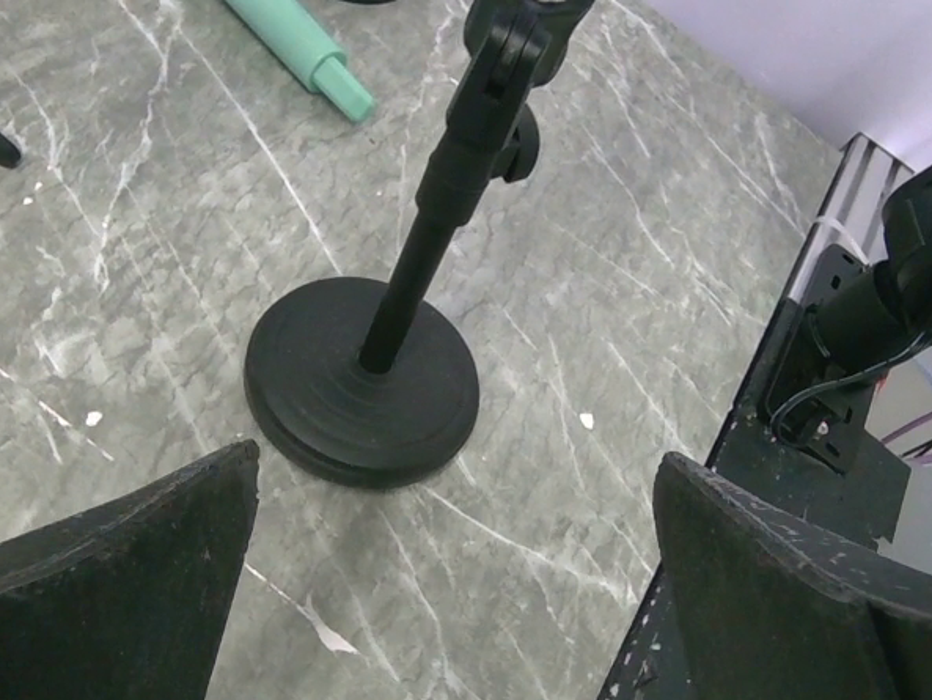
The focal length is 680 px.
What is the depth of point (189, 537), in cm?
11.4
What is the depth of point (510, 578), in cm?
32.4
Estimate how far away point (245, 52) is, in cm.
42.3
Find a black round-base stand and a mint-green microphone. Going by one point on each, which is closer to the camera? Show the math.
Black round-base stand: pixel (370, 428), depth ≈ 31.8 cm
Mint-green microphone: pixel (319, 47), depth ≈ 40.6 cm
Depths: 31.8 < 40.6
Closer to the camera: black round-base stand
